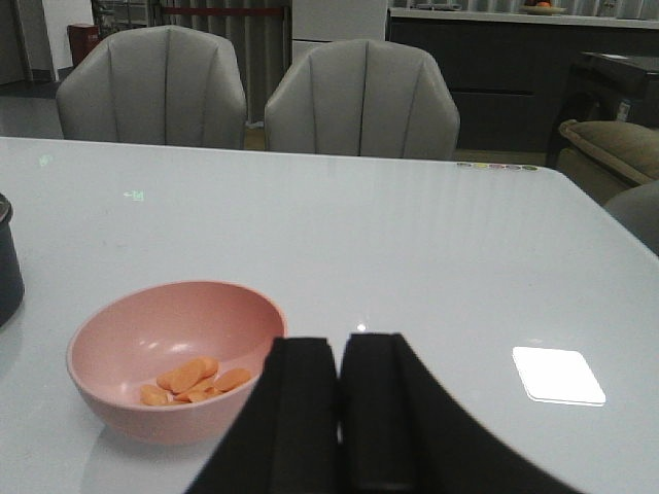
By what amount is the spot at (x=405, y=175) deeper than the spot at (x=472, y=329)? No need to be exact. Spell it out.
Three hundred seventy millimetres
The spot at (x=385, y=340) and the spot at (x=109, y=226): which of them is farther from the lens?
The spot at (x=109, y=226)
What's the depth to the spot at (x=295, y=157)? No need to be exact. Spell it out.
Eight hundred eighty-three millimetres
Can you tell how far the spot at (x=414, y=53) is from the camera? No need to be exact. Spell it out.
One thousand two hundred seventy-eight millimetres
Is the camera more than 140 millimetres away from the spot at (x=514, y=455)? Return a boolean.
False
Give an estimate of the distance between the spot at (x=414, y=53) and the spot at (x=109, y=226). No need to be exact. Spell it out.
Nine hundred forty millimetres
